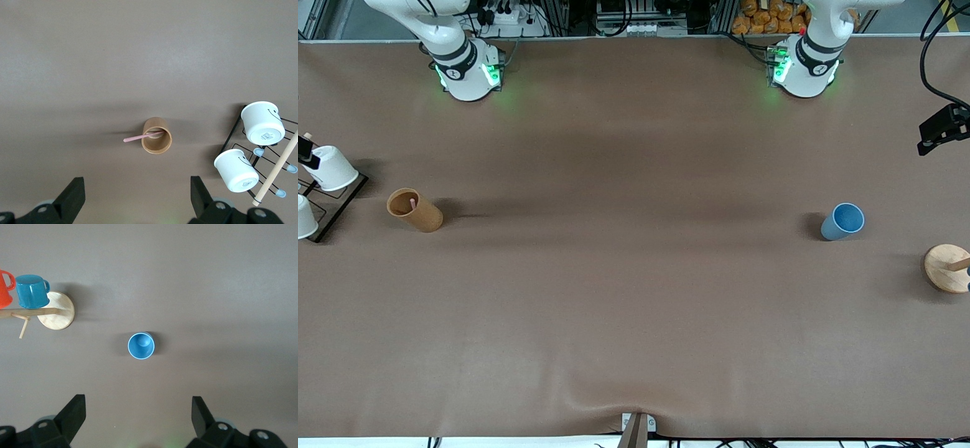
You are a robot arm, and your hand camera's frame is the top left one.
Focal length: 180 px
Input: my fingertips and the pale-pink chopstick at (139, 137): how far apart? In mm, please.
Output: 321mm
